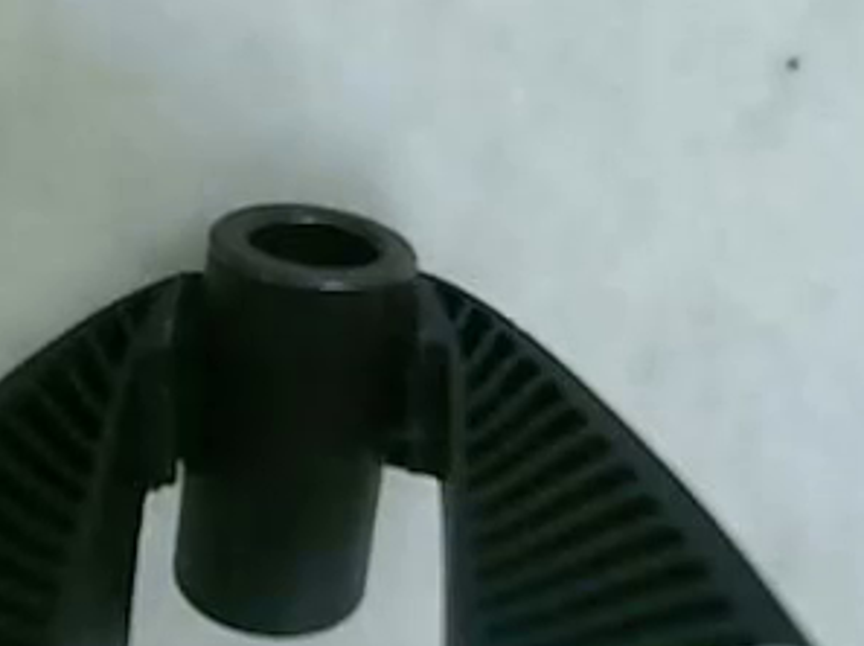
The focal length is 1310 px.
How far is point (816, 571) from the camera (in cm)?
13.7
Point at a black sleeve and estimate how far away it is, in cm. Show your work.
Position in the image: (283, 437)
Edges: (299, 635), (329, 212)
Size in the image = √((329 − 299)² + (635 − 212)²) = 424 px
Actual size ≈ 3.9 cm
Distance = focal length × actual size / size in the image = 1310 × 3.9 / 424 = 12.0 cm
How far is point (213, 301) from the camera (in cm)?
11.4
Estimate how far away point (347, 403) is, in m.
0.113
